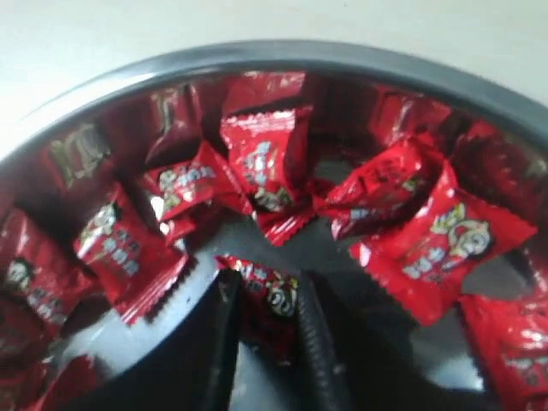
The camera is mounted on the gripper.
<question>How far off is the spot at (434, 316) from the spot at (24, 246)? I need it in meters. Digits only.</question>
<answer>0.117</answer>
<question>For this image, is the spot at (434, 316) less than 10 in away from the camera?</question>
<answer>Yes.</answer>
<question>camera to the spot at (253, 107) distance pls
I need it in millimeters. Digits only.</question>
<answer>119</answer>
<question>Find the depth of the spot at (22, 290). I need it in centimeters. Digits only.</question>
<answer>12.5</answer>
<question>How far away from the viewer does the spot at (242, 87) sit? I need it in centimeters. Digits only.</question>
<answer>11.3</answer>
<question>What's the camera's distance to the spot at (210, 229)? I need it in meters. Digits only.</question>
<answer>0.132</answer>
